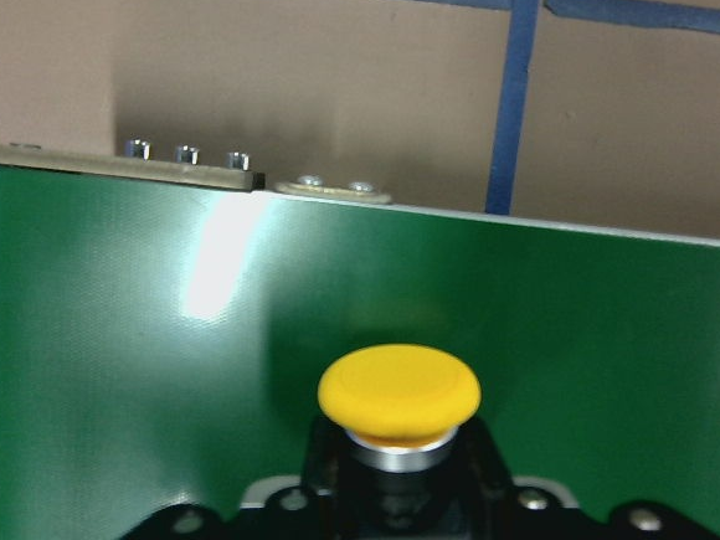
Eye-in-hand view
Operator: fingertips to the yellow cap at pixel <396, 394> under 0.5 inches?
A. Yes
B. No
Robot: B
